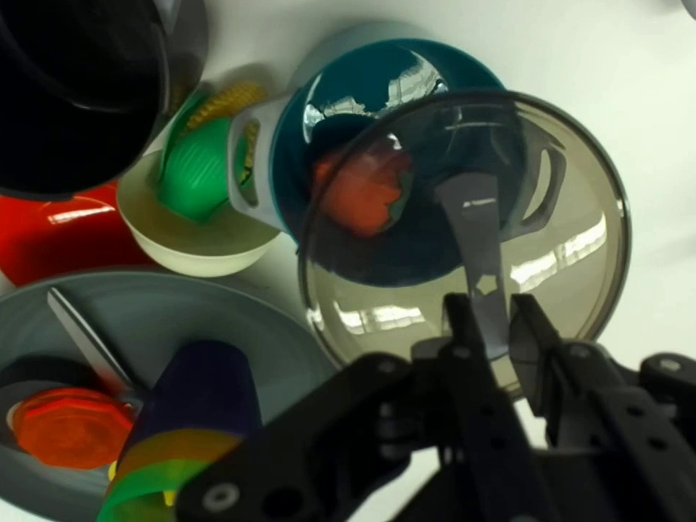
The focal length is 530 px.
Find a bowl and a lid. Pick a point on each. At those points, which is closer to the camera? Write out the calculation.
Bowl: pixel (214, 249), depth ≈ 25.2 cm
Lid: pixel (507, 209), depth ≈ 17.8 cm
Comparison: 17.8 < 25.2
Closer to the camera: lid
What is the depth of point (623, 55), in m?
0.298
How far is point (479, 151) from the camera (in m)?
0.171
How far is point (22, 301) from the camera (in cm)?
28.4
